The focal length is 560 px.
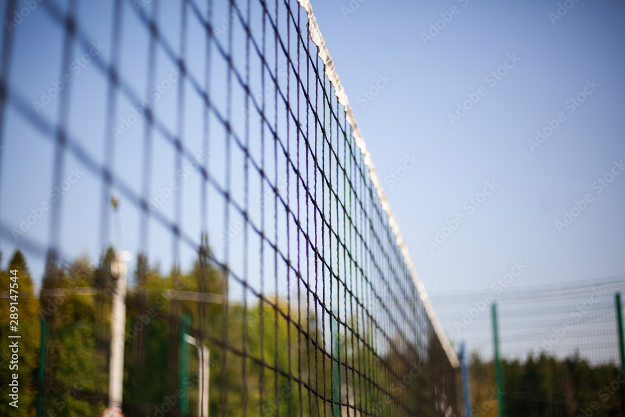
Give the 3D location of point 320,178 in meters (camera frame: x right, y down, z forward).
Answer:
(0.04, -0.16, 2.96)

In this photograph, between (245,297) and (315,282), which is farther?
(315,282)

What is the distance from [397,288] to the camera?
5754mm

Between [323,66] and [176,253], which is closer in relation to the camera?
[176,253]

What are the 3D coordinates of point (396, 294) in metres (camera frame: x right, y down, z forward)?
(0.84, 0.86, 5.65)

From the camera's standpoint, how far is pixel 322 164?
114 inches

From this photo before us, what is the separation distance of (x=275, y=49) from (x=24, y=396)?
10098 millimetres

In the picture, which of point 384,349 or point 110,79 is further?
point 384,349

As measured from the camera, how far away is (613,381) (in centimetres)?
960

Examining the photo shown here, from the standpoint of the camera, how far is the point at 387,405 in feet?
16.6

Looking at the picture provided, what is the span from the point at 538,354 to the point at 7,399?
9238 mm

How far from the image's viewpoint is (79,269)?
3150 millimetres

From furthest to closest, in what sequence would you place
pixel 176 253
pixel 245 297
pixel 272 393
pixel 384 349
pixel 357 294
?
pixel 272 393 > pixel 384 349 > pixel 357 294 > pixel 245 297 > pixel 176 253

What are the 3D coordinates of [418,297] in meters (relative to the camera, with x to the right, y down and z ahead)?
(1.38, 1.17, 7.34)

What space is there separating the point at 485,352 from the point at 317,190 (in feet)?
30.5

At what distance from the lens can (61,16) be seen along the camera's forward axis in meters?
0.97

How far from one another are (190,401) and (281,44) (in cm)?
1725

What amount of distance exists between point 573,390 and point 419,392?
5.29 meters

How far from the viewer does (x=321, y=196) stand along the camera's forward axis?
2.96 meters

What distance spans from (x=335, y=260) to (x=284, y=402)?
15496 mm

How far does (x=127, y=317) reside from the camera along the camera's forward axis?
17125mm

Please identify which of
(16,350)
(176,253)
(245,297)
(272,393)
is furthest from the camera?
(272,393)

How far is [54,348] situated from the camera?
36.2ft
